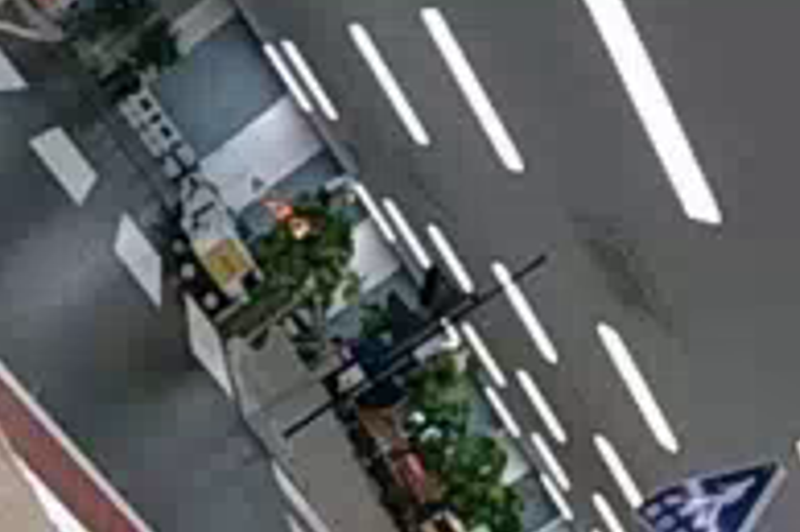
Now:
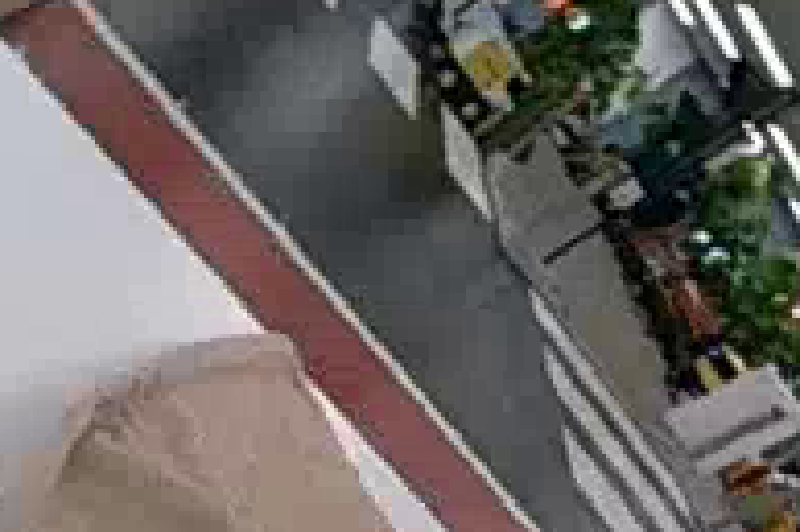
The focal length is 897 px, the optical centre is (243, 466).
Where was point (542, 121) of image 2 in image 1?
[275, 313]
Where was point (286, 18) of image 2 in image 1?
[38, 211]
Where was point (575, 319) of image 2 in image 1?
[314, 489]
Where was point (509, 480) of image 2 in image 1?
out of view
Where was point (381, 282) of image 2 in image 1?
[131, 451]
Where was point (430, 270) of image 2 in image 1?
[178, 441]
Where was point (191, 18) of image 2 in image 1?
out of view
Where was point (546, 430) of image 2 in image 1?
out of view
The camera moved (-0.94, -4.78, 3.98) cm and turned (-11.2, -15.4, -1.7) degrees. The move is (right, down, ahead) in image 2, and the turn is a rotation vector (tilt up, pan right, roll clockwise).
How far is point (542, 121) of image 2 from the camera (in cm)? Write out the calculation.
In image 1: (275, 313)
Lens distortion: small
With the camera's turn undone = (275, 313) rotated by (11.2, 15.4, 1.7) degrees = (543, 115)
Parallax in y = 115 - 121 = -6 px, too small to triangulate
Estimated depth ≈ 796.5 cm
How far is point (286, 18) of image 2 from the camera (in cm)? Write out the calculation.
In image 1: (38, 211)
Lens distortion: small
With the camera's turn undone = (38, 211) rotated by (11.2, 15.4, 1.7) degrees = (288, 13)
Parallax in y = 13 - 18 = -5 px, too small to triangulate
Estimated depth ≈ 486.4 cm
